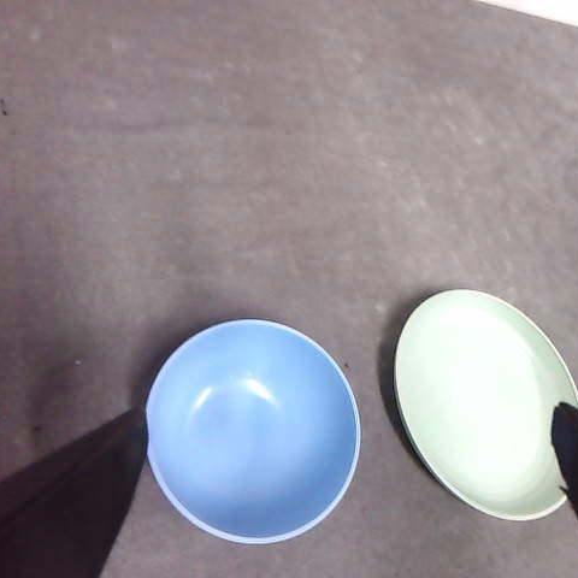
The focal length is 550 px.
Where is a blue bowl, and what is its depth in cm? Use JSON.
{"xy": [253, 418], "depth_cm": 38.8}
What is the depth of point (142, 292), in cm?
40.0
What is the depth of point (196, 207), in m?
0.45
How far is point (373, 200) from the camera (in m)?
0.55
